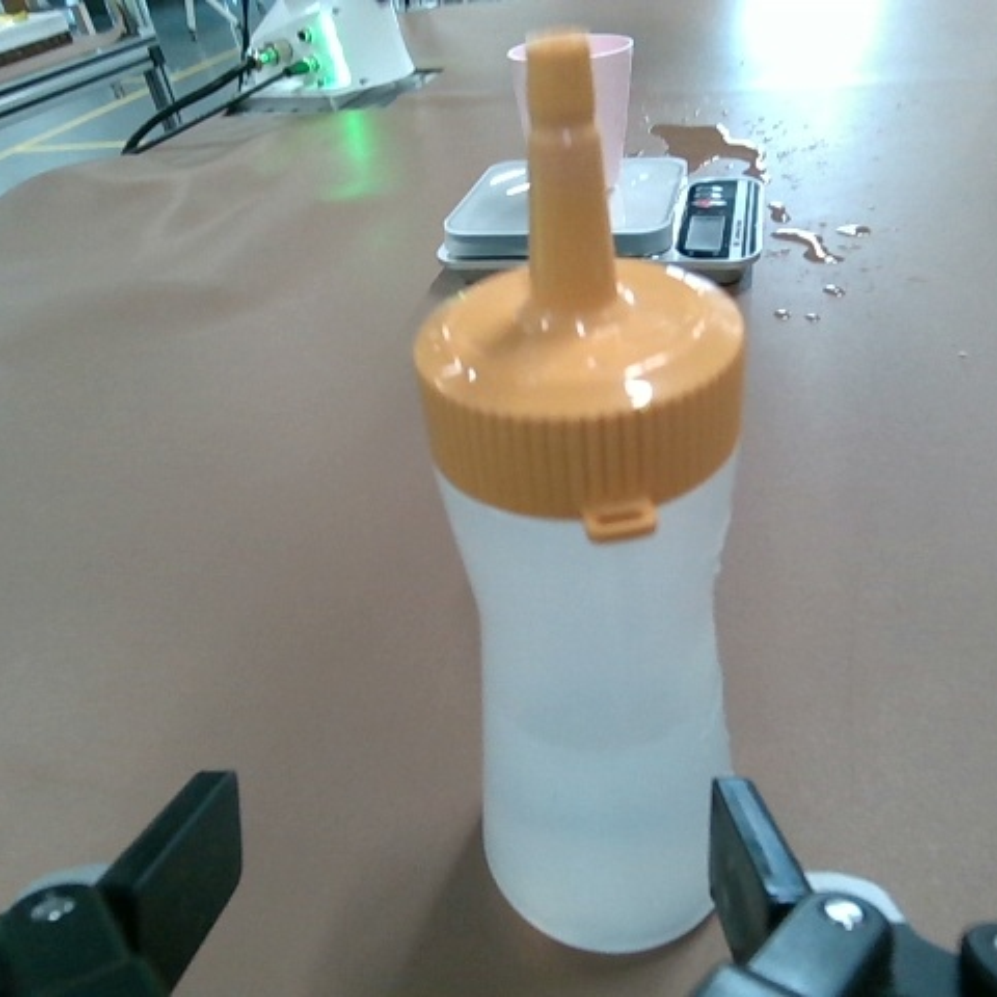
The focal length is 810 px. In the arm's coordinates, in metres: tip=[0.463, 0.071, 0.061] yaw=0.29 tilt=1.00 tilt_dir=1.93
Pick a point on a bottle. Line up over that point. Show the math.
Bottle: at (590, 624)
Where the gripper would land: (522, 929)
Gap right in the picture: about 0.026 m
Gap up in the picture: about 0.003 m
Picture right, in the arm's axes = (cos(yaw), sin(yaw)) = (cos(0.29), sin(0.29)) = (0.958, 0.286)
Picture up, in the arm's axes = (-sin(yaw), cos(yaw)) = (-0.286, 0.958)
Move = gap right * picture right + gap up * picture up = 0.026 * (0.958, 0.286) + 0.003 * (-0.286, 0.958) = (0.024, 0.010) m
New position = tip + move = (0.463, 0.071) + (0.024, 0.010) = (0.487, 0.081) m
Distance to move = sqrt(0.024^2 + 0.010^2) = 0.026 m
Already lined up (within 0.02 m)? 0.026 >= 0.02, so no
